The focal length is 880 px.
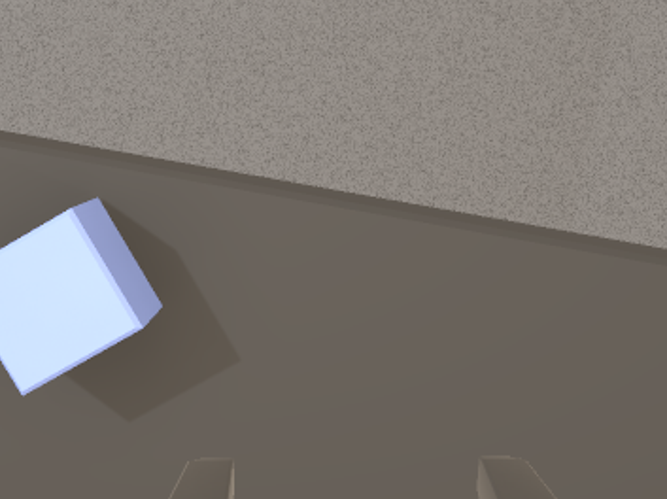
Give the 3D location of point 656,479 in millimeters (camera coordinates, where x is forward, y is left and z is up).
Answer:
(280, -99, -70)

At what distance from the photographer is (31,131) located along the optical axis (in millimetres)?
950

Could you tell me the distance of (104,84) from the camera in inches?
36.97

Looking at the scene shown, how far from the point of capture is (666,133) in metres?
0.934

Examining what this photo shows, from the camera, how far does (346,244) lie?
10.61 inches

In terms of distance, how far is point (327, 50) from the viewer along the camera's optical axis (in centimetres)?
92.7

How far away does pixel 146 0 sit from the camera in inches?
36.32

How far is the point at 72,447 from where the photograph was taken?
0.929ft

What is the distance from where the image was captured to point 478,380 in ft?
0.905
